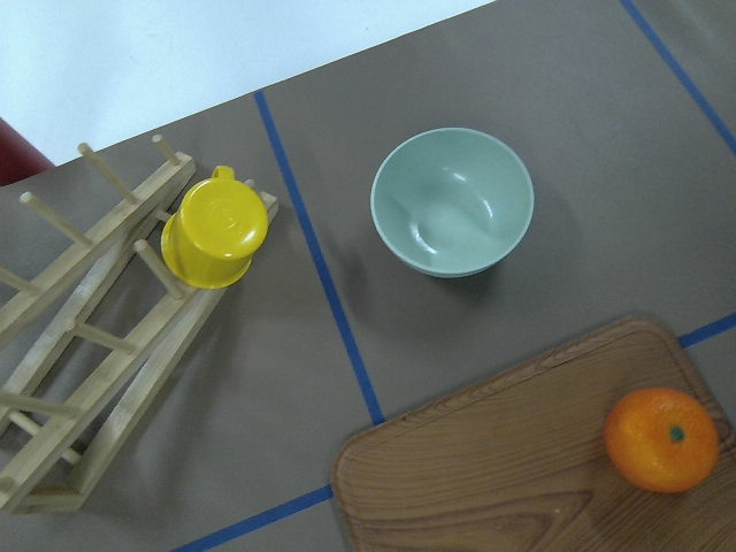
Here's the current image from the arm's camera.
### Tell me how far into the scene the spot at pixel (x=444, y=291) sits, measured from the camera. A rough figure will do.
Somewhere near 0.48 metres.

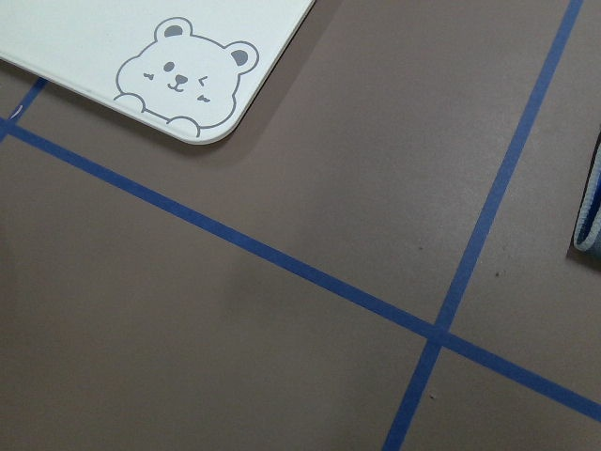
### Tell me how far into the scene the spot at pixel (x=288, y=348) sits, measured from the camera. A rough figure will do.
Somewhere near 0.30 metres.

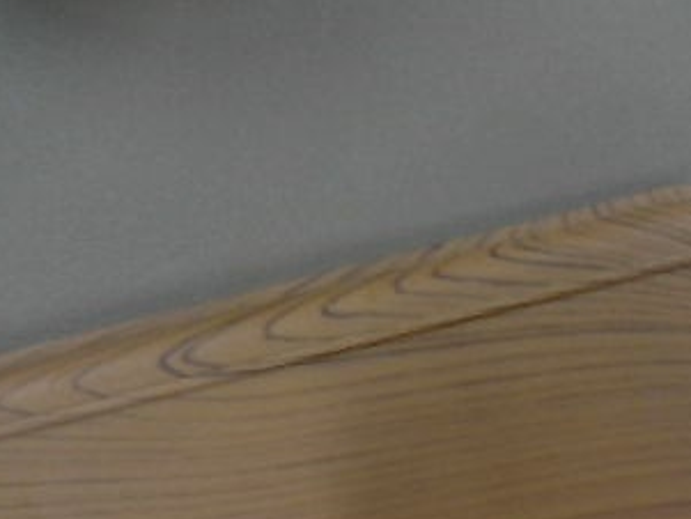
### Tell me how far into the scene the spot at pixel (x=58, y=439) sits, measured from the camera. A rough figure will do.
Somewhere near 0.18 metres.

